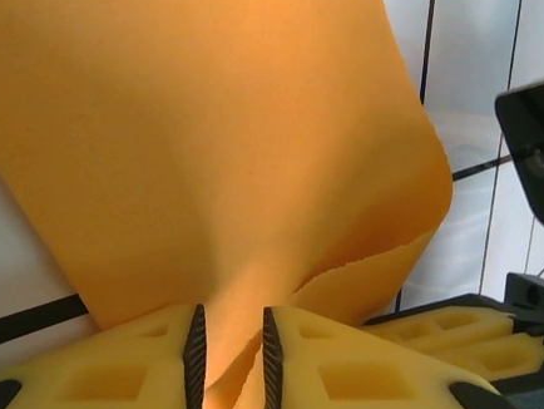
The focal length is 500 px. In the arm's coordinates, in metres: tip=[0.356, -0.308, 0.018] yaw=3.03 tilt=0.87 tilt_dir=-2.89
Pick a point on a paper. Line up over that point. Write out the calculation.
Paper: at (179, 69)
Going straight down, the gripper lands at: (202, 312)
Offset right in the picture ~ -0.004 m
Offset up in the picture ~ 0.048 m
Picture right, in the arm's axes = (cos(yaw), sin(yaw)) = (cos(3.03), sin(3.03)) = (-0.994, 0.111)
Picture up, in the arm's axes = (-sin(yaw), cos(yaw)) = (-0.111, -0.994)
Move = offset right * picture right + offset up * picture up = -0.004 * (-0.994, 0.111) + 0.048 * (-0.111, -0.994) = (-0.001, -0.048) m
Goal = tip + move = (0.356, -0.308) + (-0.001, -0.048) = (0.355, -0.356) m
Distance to move = sqrt((-0.001)**2 + (-0.048)**2) = 0.048 m
Lined up before the move (within 0.02 m)? 0.048 >= 0.02, so no
